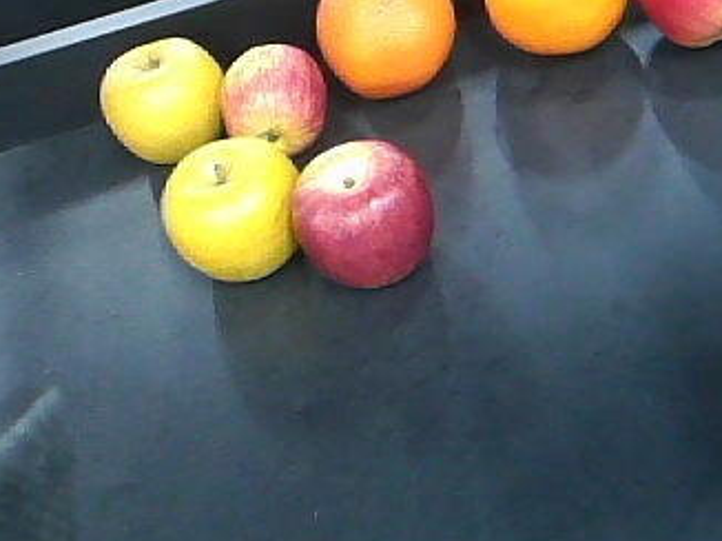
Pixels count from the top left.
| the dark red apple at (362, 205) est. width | 7.6 cm. |
